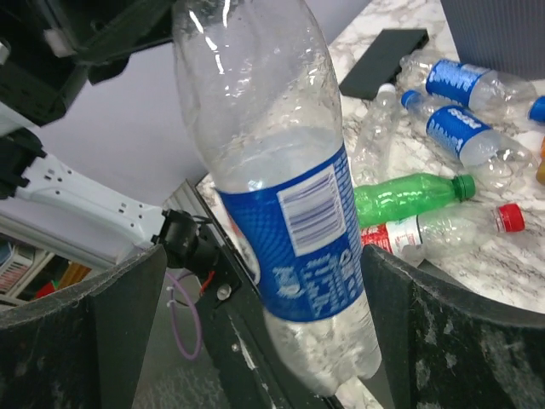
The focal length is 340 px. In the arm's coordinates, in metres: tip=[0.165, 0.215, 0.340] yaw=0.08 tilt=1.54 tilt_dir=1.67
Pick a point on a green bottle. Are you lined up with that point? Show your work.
Green bottle: pixel (396, 199)
Going straight down, the gripper lands at: (262, 250)
Offset right in the picture ≈ 0.027 m
Offset up in the picture ≈ 0.197 m
Picture right, in the arm's axes = (cos(yaw), sin(yaw)) = (cos(0.08), sin(0.08)) = (0.997, 0.080)
Picture up, in the arm's axes = (-sin(yaw), cos(yaw)) = (-0.080, 0.997)
Move = offset right × picture right + offset up × picture up = 0.027 × (0.997, 0.080) + 0.197 × (-0.080, 0.997) = (0.011, 0.199) m
Goal = tip + move = (0.165, 0.215) + (0.011, 0.199) = (0.176, 0.414) m
Distance to move = √(0.011² + 0.199²) = 0.199 m
Lined up (within 0.02 m)? 0.199 ≥ 0.02, so no
